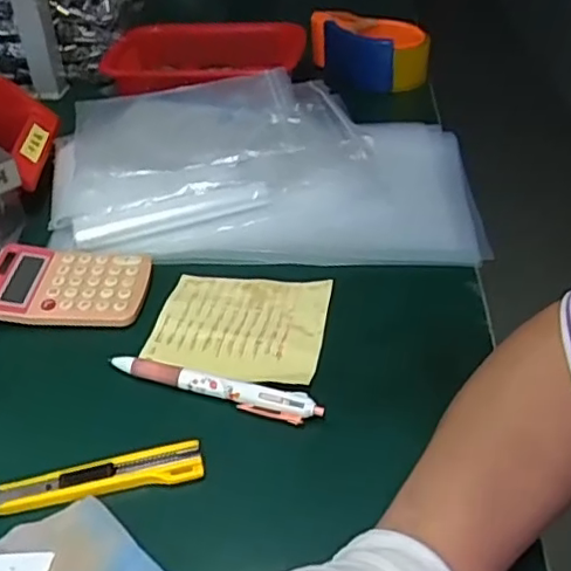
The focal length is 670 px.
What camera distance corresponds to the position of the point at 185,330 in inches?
18.81

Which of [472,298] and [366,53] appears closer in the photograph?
[472,298]

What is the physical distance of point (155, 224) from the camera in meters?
0.553

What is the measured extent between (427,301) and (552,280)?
0.656 meters

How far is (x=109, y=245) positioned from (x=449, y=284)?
0.891 ft

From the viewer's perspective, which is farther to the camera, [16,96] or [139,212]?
[16,96]

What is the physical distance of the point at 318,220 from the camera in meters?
0.569

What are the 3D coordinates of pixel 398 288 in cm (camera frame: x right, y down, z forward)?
(8.5, 0.2, 50.5)

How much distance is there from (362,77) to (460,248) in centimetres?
35.6

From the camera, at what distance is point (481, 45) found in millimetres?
1184

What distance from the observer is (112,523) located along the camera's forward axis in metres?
0.366

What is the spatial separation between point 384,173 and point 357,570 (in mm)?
391

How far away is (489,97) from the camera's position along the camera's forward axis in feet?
3.525

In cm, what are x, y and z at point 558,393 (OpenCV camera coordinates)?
(14.7, 5.8, 36.1)

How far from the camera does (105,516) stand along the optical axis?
369 mm

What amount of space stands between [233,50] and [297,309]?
45.7 cm

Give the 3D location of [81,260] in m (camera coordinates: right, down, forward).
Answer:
(-0.156, -0.019, 0.519)

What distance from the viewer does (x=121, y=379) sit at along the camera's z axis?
1.488 feet

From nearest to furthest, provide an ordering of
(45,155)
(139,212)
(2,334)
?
(2,334)
(139,212)
(45,155)

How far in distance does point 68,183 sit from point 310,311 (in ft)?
0.809

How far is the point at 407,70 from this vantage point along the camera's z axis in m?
0.777

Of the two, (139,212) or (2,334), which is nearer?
(2,334)

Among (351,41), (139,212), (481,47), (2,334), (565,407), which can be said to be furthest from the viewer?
(481,47)
